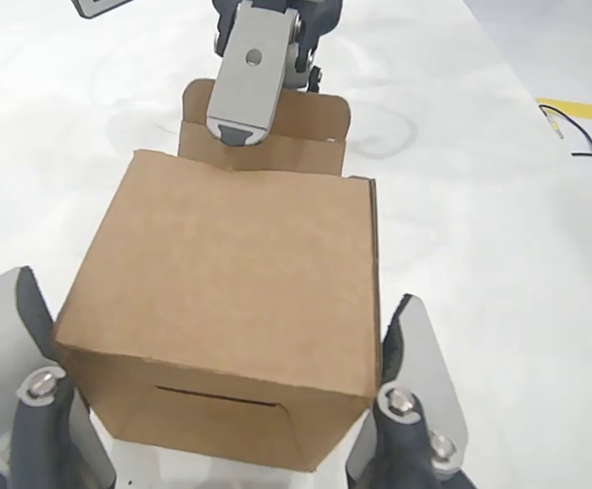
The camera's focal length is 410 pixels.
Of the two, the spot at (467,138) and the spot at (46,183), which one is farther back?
the spot at (467,138)

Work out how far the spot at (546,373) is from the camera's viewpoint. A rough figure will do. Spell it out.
twenty centimetres

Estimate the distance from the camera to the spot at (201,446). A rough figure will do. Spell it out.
fourteen centimetres

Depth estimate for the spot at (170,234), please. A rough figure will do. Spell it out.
eleven centimetres

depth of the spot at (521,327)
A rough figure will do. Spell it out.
twenty-two centimetres

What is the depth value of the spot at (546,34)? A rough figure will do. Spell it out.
two hundred seven centimetres

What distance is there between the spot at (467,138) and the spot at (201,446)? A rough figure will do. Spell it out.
twenty-nine centimetres

